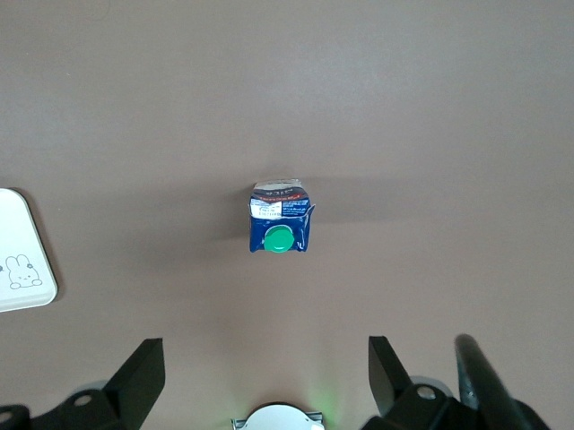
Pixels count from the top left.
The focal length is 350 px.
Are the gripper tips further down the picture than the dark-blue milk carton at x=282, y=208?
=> yes
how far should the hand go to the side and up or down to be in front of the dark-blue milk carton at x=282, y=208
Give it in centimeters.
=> 0.5cm right, 4.2cm up
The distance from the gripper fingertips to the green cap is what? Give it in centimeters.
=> 23.4cm
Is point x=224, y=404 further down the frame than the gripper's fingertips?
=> yes
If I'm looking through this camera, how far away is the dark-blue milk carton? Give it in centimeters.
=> 39.1cm
